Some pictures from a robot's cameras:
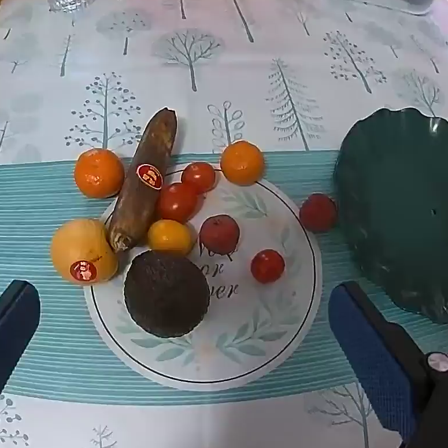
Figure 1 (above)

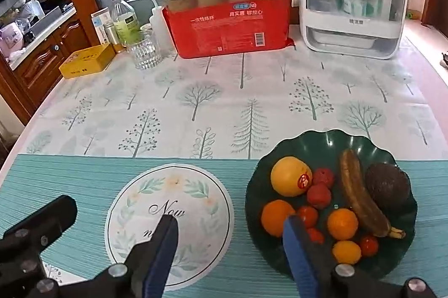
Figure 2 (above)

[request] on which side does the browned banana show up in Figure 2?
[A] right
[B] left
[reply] A
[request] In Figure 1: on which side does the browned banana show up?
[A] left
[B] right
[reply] A
